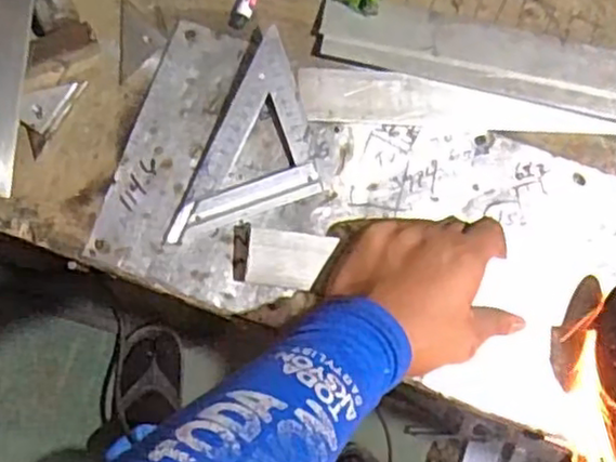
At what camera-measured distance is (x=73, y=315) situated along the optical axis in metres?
1.257

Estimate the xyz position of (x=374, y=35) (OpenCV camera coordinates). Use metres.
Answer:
(0.048, -0.142, 0.526)

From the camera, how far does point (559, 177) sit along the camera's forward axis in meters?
0.535

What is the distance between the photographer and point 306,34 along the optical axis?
53.6 centimetres

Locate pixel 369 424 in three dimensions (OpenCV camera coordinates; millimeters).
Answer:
(104, 329, 1238)

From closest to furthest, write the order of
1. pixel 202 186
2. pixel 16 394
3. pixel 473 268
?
pixel 473 268 → pixel 202 186 → pixel 16 394

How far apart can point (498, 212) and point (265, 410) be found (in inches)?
10.52

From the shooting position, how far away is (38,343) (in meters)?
1.260

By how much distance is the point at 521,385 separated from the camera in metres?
0.521

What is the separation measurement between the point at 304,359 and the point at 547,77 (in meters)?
0.292

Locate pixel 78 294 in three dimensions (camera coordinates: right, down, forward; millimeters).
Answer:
(-405, 113, 1255)

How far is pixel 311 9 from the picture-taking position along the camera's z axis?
54.1 centimetres

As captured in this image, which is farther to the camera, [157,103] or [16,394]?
[16,394]

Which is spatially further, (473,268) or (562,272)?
(562,272)

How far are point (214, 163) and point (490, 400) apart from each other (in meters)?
0.259

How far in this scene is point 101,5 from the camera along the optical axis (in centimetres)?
53.2

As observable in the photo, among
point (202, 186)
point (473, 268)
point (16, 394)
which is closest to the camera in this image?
point (473, 268)

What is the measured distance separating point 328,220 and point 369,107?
0.286 ft

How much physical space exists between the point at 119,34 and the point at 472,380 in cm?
36.2

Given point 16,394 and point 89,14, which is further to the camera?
point 16,394

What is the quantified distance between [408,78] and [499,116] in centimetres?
7.3

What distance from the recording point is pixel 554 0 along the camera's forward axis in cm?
55.0

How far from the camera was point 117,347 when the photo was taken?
1248 millimetres
